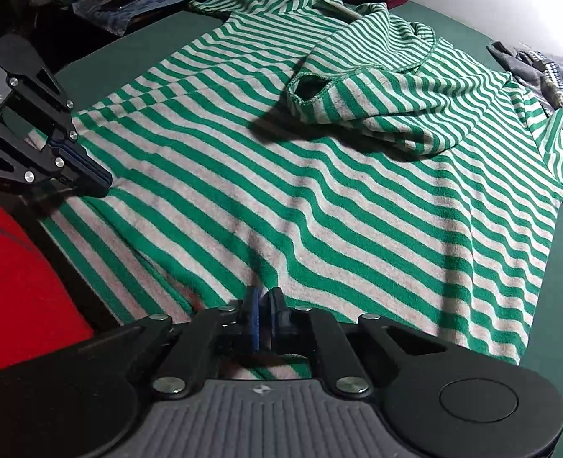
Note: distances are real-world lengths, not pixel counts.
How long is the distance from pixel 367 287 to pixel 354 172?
3.60 inches

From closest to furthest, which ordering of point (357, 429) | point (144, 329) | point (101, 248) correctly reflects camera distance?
1. point (357, 429)
2. point (144, 329)
3. point (101, 248)

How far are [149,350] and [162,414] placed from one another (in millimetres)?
27

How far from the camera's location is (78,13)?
1.683 feet

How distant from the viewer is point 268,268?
0.18 metres

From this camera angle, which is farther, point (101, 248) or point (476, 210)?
point (476, 210)

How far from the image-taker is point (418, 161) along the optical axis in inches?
9.48

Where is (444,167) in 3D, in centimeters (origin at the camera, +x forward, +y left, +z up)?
(23.6, -14.0, 5.1)

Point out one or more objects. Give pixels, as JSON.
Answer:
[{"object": "crumpled grey garment", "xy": [548, 75]}]

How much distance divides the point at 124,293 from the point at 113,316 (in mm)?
16

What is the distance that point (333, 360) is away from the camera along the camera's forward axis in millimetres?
66

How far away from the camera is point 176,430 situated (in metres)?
0.04

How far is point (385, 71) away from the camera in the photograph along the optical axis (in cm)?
24.1

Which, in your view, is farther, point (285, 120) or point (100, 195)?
point (285, 120)

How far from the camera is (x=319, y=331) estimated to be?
0.08 m

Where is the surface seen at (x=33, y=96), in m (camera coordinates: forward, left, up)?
(0.145, 0.165, 0.088)

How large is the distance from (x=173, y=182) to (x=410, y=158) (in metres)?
0.19

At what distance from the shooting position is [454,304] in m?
0.17
